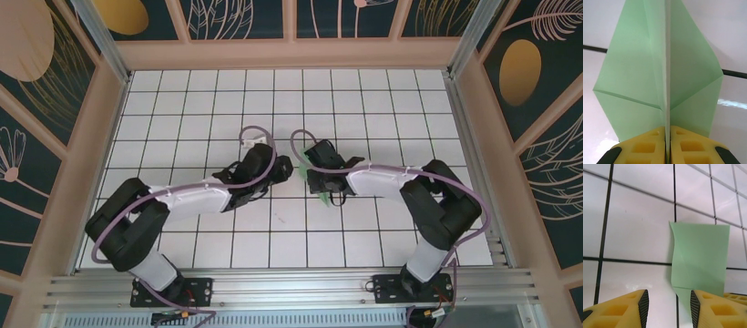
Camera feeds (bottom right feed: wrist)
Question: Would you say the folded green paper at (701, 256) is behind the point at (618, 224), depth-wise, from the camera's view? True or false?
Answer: true

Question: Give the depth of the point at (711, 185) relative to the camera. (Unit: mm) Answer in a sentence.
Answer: The camera sees the point at (711, 185) at a depth of 290 millimeters.

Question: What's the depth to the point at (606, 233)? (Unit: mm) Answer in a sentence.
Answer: The distance between the lens and the point at (606, 233) is 154 millimeters.

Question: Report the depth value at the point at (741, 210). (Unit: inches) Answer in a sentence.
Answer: The point at (741, 210) sits 13.4 inches from the camera.

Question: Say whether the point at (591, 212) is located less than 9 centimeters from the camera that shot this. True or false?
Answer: false

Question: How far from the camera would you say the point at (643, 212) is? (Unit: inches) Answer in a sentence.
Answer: The distance between the lens and the point at (643, 212) is 7.3 inches.

